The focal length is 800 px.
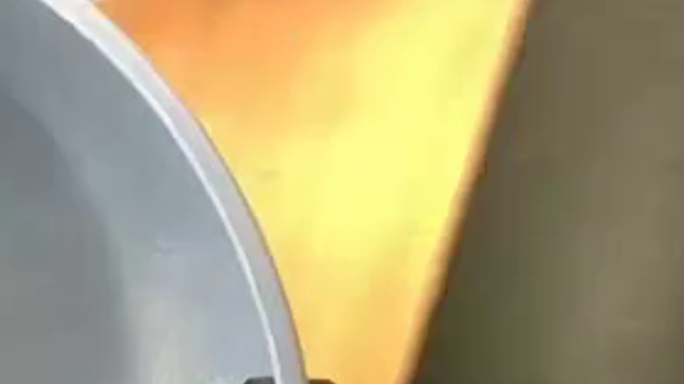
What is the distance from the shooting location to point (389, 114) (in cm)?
19.2

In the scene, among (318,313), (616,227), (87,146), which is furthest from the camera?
(616,227)

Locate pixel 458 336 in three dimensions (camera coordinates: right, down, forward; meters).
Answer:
(0.045, 0.058, 0.324)

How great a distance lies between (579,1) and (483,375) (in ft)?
0.499

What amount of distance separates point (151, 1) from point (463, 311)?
0.605 ft

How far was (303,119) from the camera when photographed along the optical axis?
193 millimetres

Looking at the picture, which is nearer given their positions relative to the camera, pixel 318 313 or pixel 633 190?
pixel 318 313

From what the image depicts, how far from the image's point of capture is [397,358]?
0.185 meters

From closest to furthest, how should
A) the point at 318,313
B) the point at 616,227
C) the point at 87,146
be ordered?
the point at 87,146 < the point at 318,313 < the point at 616,227

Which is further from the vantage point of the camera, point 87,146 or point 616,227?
point 616,227

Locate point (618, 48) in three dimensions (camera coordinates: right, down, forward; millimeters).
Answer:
(105, -55, 336)

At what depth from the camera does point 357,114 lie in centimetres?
19.2

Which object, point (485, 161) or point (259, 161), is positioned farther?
point (485, 161)

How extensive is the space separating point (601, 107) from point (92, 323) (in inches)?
10.05

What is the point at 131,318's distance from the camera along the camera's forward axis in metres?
0.124

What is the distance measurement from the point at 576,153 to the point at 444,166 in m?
0.157

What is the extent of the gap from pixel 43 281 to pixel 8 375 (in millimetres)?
18

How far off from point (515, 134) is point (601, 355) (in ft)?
0.303

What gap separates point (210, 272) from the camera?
0.373 ft

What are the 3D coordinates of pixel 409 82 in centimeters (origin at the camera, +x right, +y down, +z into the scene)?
(1.5, -2.5, 19.3)

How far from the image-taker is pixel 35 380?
12.8cm

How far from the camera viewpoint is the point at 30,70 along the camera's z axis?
11.1 centimetres

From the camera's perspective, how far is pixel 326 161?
191 millimetres
